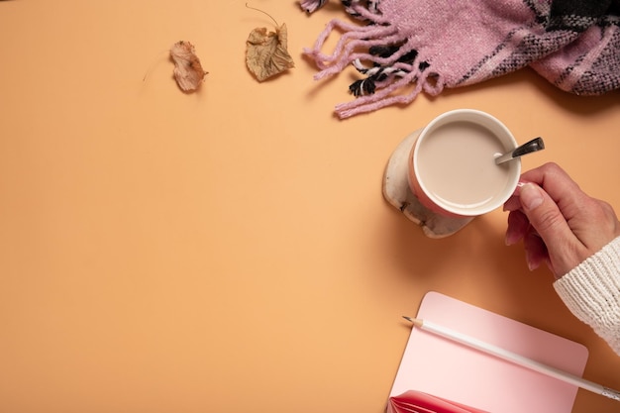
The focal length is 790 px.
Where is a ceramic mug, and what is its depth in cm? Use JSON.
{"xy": [463, 163], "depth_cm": 59.4}
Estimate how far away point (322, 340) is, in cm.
64.1
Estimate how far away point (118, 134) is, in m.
0.660
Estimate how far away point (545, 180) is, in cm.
59.8
